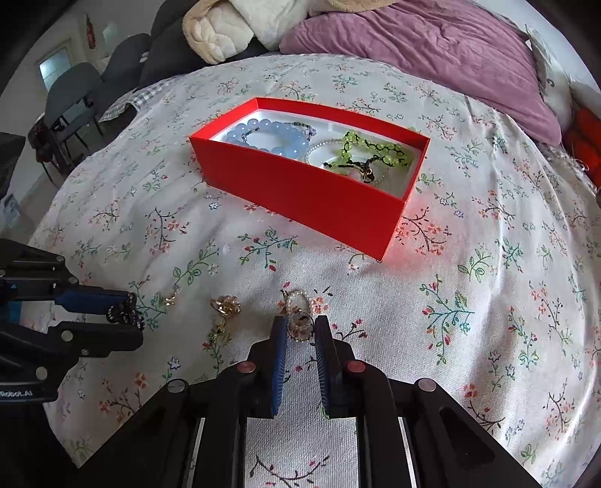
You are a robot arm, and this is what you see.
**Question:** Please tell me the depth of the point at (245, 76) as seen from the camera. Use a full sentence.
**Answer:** From where the picture was taken, the point at (245, 76) is about 0.325 meters away.

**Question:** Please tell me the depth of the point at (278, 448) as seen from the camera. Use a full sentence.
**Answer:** From where the picture was taken, the point at (278, 448) is about 0.089 meters away.

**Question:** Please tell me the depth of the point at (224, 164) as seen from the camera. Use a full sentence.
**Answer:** From where the picture was taken, the point at (224, 164) is about 0.165 meters away.

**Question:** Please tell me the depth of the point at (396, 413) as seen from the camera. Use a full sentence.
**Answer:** From where the picture was taken, the point at (396, 413) is about 0.054 meters away.

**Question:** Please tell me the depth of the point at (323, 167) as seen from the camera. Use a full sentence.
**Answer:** From where the picture was taken, the point at (323, 167) is about 0.156 meters away.

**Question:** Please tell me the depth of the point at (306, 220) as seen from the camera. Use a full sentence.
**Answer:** From where the picture was taken, the point at (306, 220) is about 0.164 meters away.

